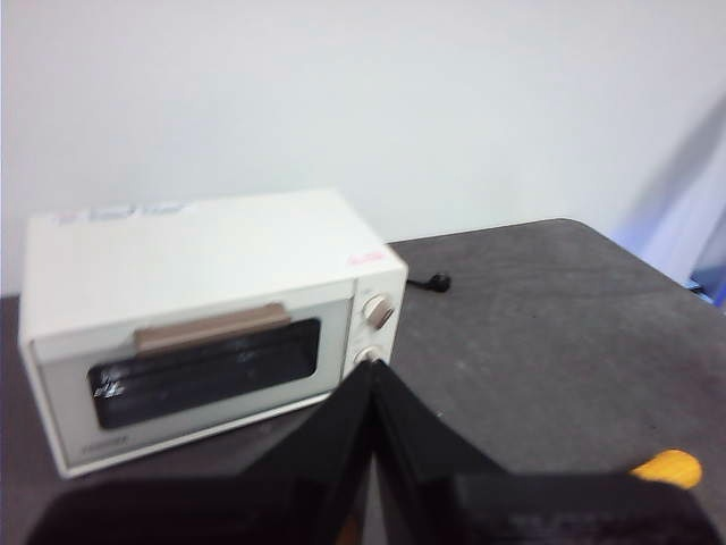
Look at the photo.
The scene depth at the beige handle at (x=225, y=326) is 18.1 inches.
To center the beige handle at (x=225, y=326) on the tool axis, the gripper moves 5.1 inches to the left and 5.3 inches down.
